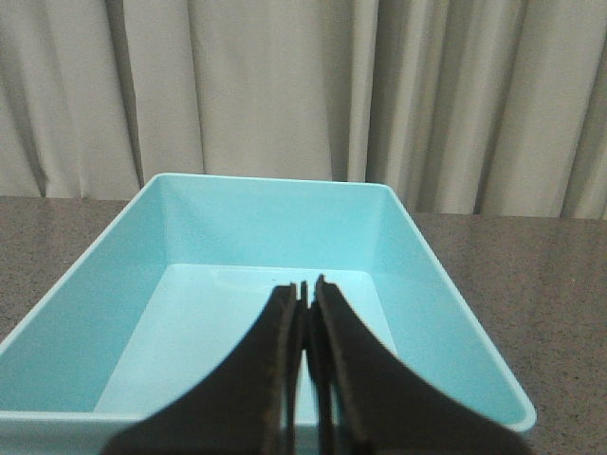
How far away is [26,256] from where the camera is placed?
0.510m

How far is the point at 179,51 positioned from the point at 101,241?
1.151ft

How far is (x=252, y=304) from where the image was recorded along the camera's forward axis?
1.448 feet

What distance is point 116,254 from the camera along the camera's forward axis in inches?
13.86

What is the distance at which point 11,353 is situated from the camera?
0.721ft

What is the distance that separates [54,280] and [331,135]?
39.7cm

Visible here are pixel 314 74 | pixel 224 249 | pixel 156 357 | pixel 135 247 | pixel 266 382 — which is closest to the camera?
pixel 266 382

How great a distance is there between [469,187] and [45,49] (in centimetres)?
61.3

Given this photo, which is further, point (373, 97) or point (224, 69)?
point (373, 97)

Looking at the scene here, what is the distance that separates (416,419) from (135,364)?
0.340m

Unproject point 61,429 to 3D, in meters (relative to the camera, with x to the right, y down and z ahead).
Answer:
(-0.096, 0.088, 0.184)

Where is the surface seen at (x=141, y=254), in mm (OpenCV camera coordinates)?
(-143, 42, 411)

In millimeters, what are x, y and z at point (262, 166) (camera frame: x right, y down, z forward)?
(-62, -59, 680)

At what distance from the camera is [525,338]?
422mm

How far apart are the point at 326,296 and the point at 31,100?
0.642m

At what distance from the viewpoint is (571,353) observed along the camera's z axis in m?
0.406

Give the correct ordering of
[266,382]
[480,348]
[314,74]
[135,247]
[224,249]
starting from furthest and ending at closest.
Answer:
[314,74] → [224,249] → [135,247] → [480,348] → [266,382]

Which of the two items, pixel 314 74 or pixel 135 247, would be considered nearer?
pixel 135 247

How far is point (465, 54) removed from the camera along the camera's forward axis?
643 mm

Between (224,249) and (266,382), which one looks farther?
(224,249)

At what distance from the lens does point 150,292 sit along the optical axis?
437 millimetres

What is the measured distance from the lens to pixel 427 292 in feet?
1.087

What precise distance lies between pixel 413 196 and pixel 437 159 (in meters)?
0.068
